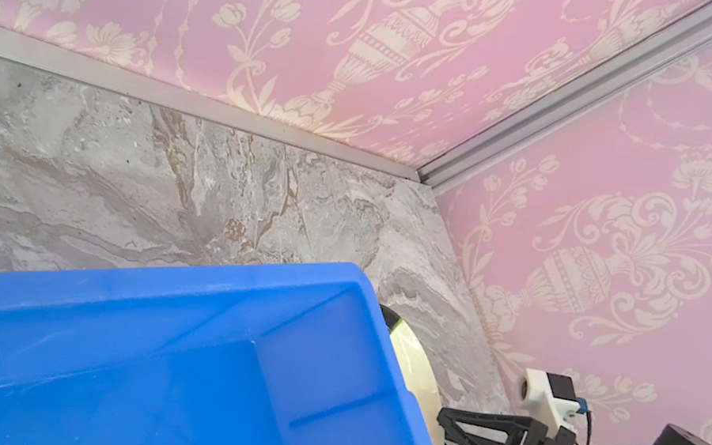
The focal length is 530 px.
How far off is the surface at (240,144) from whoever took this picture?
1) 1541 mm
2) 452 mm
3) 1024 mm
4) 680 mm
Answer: 2)
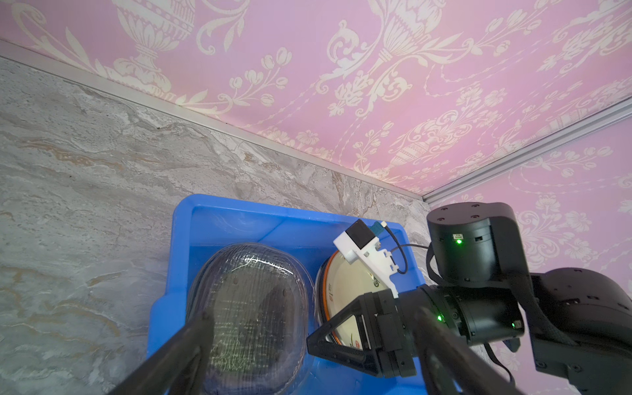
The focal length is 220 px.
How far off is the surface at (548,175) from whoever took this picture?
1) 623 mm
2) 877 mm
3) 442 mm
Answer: 1)
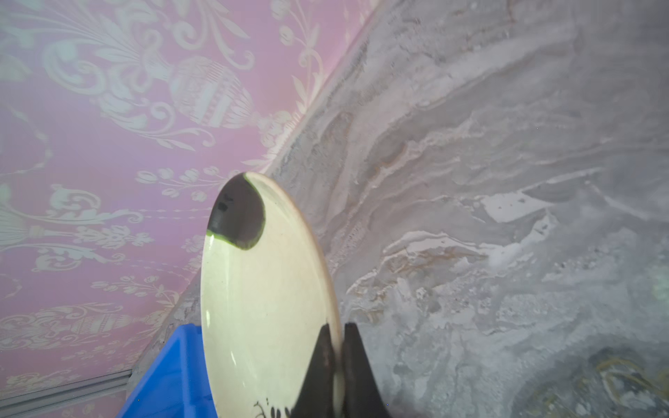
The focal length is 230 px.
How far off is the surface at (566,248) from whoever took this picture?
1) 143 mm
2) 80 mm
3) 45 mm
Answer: 1)
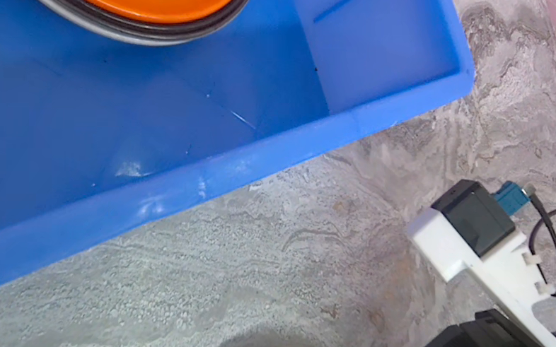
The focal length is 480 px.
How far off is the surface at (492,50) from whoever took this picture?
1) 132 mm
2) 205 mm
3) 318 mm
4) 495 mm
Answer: 4)
